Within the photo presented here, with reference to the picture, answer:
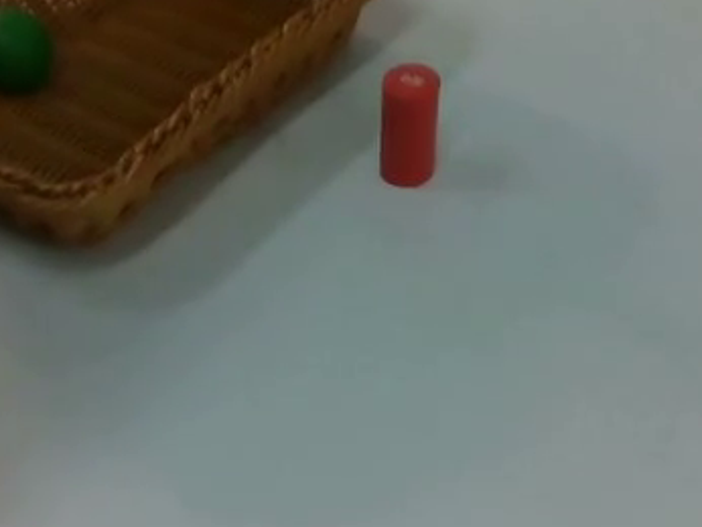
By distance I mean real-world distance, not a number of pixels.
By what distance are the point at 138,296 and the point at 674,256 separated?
0.867ft

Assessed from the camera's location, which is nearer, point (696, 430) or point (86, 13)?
point (696, 430)

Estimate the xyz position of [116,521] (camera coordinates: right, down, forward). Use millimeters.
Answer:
(-96, 106, 501)

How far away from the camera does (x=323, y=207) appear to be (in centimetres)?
64.5

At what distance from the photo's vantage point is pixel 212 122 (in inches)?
24.79

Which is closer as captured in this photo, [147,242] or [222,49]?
[147,242]

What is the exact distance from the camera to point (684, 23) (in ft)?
2.534

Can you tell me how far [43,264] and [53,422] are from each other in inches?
4.11

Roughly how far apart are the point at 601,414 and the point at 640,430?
0.018 m

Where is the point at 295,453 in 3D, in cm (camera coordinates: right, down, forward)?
(-2.4, 8.2, 52.7)

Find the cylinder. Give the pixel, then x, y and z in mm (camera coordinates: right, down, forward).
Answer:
(408, 126), at (29, -69, 629)

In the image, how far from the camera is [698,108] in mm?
709

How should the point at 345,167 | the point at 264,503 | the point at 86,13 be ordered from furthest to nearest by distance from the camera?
the point at 86,13
the point at 345,167
the point at 264,503

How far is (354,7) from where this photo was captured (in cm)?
70.3

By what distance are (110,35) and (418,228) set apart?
24.4cm

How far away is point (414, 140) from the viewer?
2.091ft

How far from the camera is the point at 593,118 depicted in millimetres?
702

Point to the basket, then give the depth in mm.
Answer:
[169, 140], 594 mm

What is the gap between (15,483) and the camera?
515 mm

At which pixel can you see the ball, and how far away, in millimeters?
(9,47), 675 millimeters
